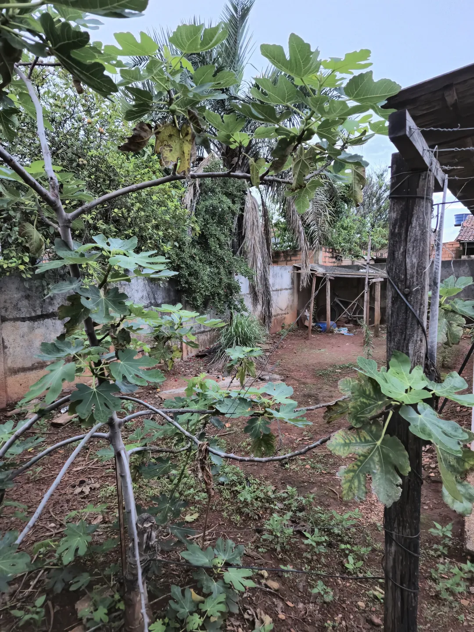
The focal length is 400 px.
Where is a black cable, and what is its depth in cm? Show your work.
Position in the image: (271, 571)
Edges: (156, 559), (383, 578)
Apparent span = sqrt((383 - 156)^2 + (578 - 559)^2) = 228 px
Physical span ≈ 95.8 cm
Depth = focal length * physical span / apparent span = 400 * 95.8 / 228 = 168.1 cm
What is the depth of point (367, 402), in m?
1.083
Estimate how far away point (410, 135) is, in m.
1.234
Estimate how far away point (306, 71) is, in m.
0.922
